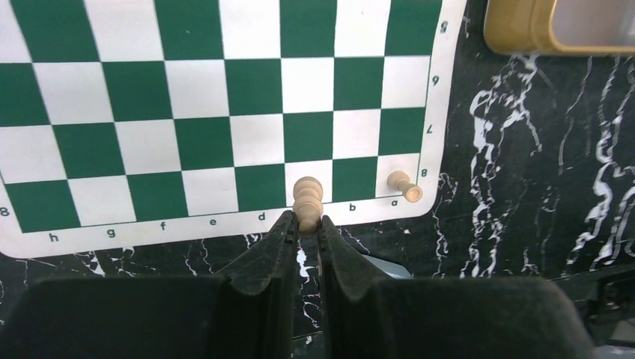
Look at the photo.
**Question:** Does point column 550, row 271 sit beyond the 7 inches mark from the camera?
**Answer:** Yes

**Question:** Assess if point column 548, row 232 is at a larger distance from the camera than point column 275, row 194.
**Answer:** Yes

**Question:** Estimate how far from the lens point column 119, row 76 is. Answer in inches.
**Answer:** 7.9 inches

